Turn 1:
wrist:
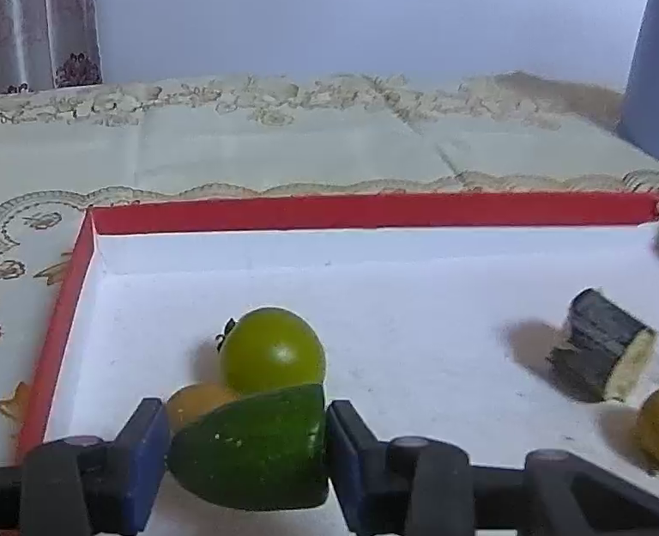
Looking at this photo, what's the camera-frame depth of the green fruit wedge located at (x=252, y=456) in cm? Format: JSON {"value_cm": 13.5}
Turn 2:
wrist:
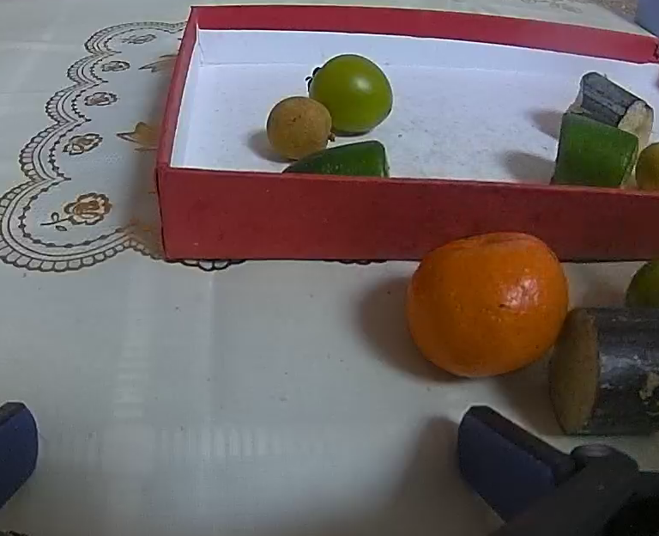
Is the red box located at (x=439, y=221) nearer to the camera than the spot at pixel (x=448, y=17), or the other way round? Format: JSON {"value": "red box located at (x=439, y=221)"}
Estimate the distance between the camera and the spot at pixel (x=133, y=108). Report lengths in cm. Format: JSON {"value_cm": 30.2}
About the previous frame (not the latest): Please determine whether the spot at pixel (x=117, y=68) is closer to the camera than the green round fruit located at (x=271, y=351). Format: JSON {"value": false}
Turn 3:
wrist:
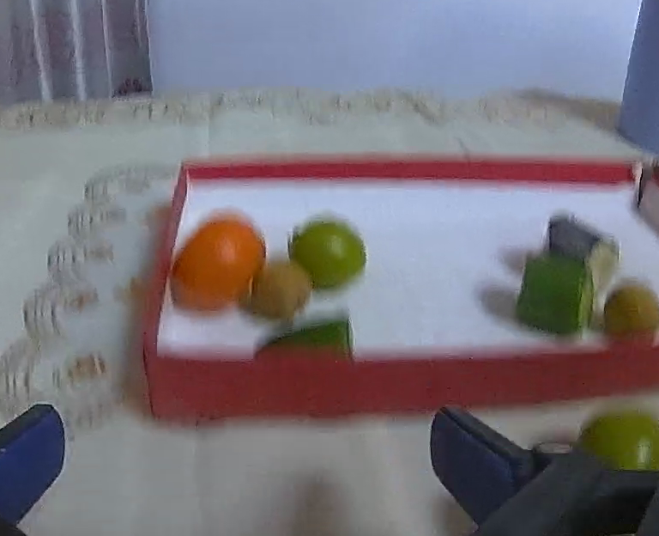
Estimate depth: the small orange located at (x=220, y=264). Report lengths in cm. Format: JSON {"value_cm": 27.0}
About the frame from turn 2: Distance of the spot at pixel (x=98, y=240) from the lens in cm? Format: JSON {"value_cm": 21.5}
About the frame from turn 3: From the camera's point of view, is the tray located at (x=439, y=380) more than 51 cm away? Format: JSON {"value": false}
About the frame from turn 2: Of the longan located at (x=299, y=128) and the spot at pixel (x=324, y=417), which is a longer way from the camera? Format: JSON {"value": "longan located at (x=299, y=128)"}
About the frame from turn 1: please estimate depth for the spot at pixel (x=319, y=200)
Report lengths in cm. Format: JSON {"value_cm": 29.4}
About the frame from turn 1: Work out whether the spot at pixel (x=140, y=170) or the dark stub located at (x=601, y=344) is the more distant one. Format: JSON {"value": "spot at pixel (x=140, y=170)"}
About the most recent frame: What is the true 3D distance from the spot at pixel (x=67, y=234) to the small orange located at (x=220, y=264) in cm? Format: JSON {"value_cm": 14.2}
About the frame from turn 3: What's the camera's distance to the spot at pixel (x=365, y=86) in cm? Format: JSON {"value_cm": 123.7}
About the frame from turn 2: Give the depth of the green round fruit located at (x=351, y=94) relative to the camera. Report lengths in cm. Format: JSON {"value_cm": 26.7}
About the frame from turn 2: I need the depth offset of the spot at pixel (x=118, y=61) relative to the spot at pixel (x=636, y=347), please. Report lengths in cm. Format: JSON {"value_cm": 20.7}
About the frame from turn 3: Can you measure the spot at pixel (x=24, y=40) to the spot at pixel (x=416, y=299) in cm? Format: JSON {"value_cm": 102.7}
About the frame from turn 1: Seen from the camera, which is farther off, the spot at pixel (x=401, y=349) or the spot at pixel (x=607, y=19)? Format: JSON {"value": "spot at pixel (x=607, y=19)"}
